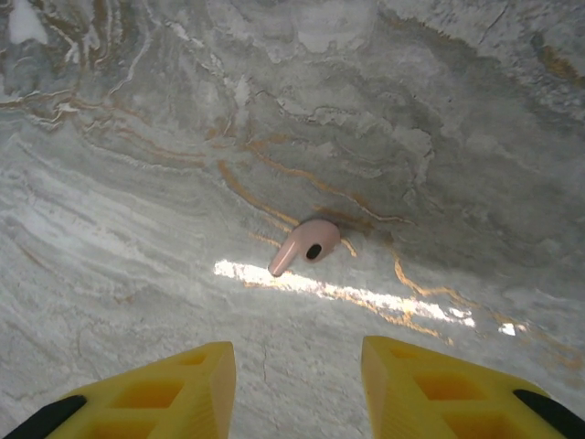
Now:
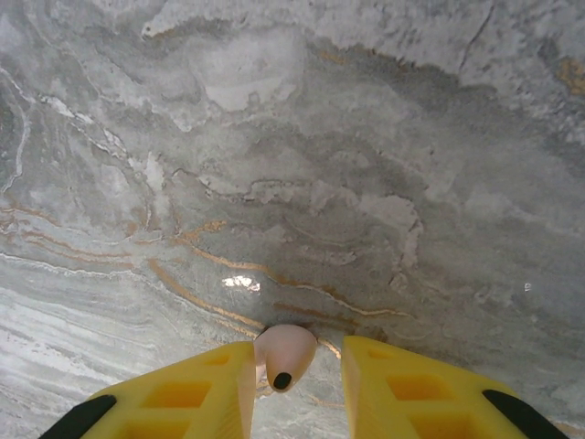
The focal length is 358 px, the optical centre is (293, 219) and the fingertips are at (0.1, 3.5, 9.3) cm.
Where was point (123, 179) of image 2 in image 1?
[215, 93]
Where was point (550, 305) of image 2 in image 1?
[513, 223]
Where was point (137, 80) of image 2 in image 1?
[247, 19]
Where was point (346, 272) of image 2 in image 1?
[372, 184]
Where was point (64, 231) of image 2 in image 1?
[153, 131]
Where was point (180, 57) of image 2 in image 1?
[285, 7]
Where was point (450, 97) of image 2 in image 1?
[469, 63]
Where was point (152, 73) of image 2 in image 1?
[260, 16]
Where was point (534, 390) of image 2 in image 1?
[491, 290]
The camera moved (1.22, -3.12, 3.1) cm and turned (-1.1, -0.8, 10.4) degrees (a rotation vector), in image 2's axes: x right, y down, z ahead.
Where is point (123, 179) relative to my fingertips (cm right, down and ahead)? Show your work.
Match in image 1: (215, 93)
Lens distortion: small
Without the rotation = (215, 93) rotated by (1.1, 0.8, -10.4) degrees = (198, 102)
Disparity in y = 102 - 179 = -77 px
Pixels from centre = 102 - 219 = -117 px
Depth = (focal length * move down - pixels from centre * move ahead) / disparity = (358 * (-3.12) - (-117) * 3.1) / (-77) = (-1116.96 - (-362.7)) / (-77) = -754.26 / (-77) = 9.8 cm
Right of the camera = (x - centre x) * depth / focal length = (123 - 293) * 9.8 / 358 = -4.7 cm
Down from the camera = (y - centre y) * depth / focal length = (179 - 219) * 9.8 / 358 = -1.1 cm
Offset = (right, down, depth) - fingertips = (-4.7, -1.1, 9.8) - (0.1, 3.5, 9.3) = (-4.8, -4.6, 0.5) cm
Between the fingers? no
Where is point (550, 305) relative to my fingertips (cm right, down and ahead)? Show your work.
Match in image 1: (513, 223)
Lens distortion: small
Without the rotation = (513, 223) rotated by (1.1, 0.8, -10.4) degrees = (517, 176)
Disparity in y = 176 - 305 = -129 px
Pixels from centre = 176 - 219 = -43 px
Depth = (focal length * move down - pixels from centre * move ahead) / disparity = (358 * (-3.12) - (-43) * 3.1) / (-129) = (-1116.96 - (-133.3)) / (-129) = -983.66 / (-129) = 7.6 cm
Right of the camera = (x - centre x) * depth / focal length = (550 - 293) * 7.6 / 358 = 5.5 cm
Down from the camera = (y - centre y) * depth / focal length = (305 - 219) * 7.6 / 358 = 1.8 cm
Offset = (right, down, depth) - fingertips = (5.5, 1.8, 7.6) - (0.1, 3.5, 9.3) = (5.4, -1.7, -1.7) cm
Between the fingers? no
